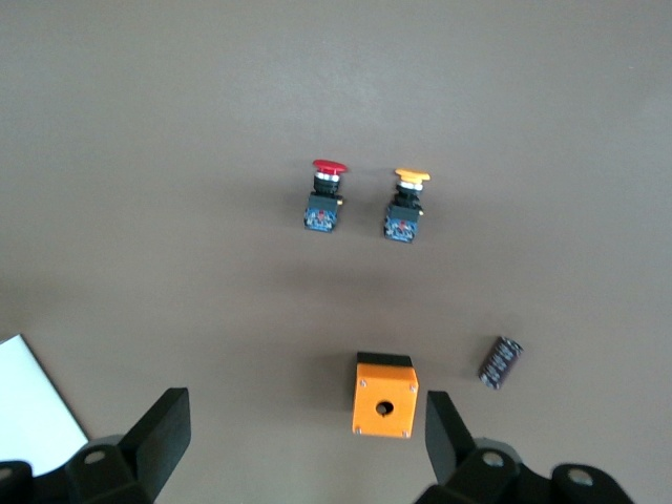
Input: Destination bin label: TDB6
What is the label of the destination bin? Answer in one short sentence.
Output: The destination bin label is TDB6.
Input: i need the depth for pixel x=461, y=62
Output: Maybe 437 mm.
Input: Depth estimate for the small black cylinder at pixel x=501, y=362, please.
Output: I'd estimate 509 mm.
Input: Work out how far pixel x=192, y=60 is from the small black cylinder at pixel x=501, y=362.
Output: Around 510 mm.
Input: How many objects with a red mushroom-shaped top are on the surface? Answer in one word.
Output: One
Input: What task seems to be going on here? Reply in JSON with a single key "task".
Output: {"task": "a robot gripper is positioned over a few small parts on a grey surface, possibly to pick one up"}
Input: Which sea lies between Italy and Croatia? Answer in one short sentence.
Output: The Adriatic Sea lies between Italy and Croatia.
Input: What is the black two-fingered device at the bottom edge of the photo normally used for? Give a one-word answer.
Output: Gripping
